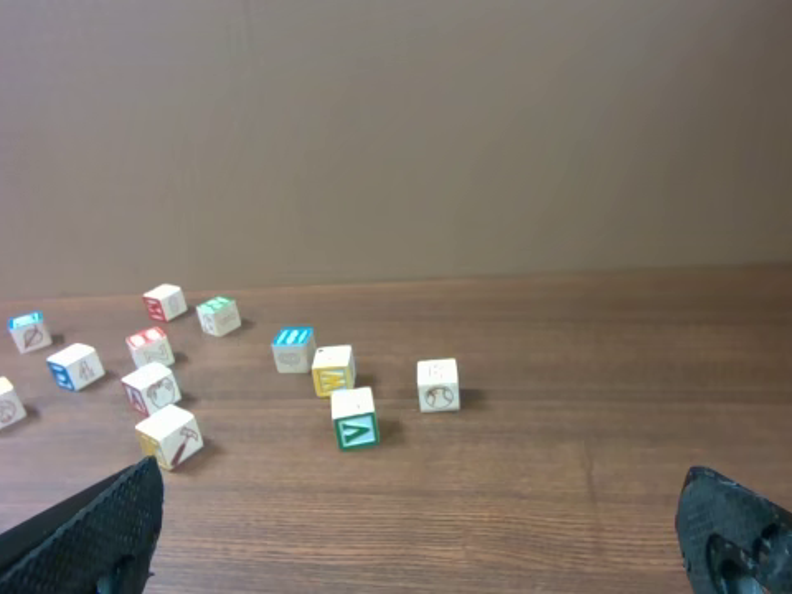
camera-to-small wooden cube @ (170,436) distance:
368 mm
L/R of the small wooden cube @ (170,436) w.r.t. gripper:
Left
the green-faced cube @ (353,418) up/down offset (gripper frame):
159 mm down
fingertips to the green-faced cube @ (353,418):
283 mm
